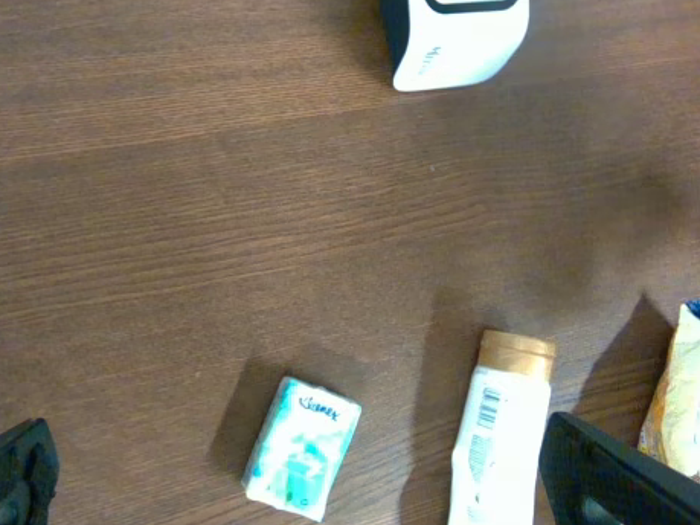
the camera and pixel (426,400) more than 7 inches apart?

Yes

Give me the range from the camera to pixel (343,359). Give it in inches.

Around 14 inches

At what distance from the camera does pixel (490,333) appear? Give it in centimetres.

Around 37 centimetres

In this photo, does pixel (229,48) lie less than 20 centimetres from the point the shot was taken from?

No

